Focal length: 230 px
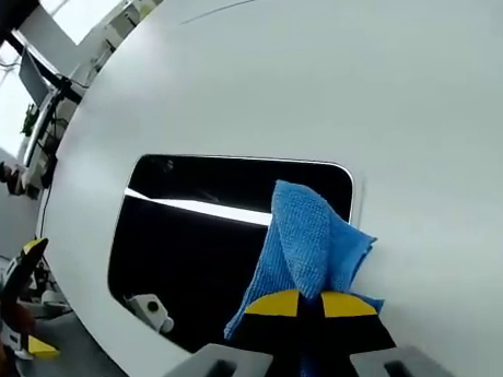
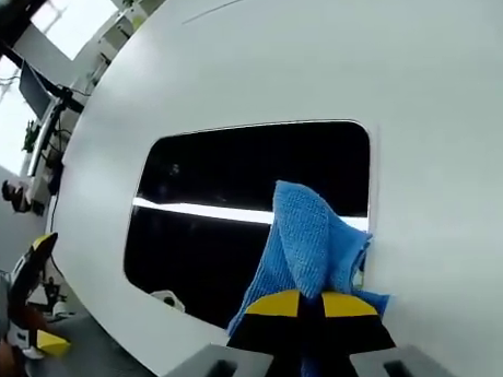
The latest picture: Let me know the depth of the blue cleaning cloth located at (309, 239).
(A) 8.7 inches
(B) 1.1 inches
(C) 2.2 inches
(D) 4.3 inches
D
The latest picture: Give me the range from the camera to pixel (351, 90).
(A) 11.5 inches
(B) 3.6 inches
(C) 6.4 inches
C
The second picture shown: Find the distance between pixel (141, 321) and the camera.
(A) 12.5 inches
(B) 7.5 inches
B
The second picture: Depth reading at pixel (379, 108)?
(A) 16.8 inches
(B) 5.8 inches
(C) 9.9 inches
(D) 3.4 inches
B
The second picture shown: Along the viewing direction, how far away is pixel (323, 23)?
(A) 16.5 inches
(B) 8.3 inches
B
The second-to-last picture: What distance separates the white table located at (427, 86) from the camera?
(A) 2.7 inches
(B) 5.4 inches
B
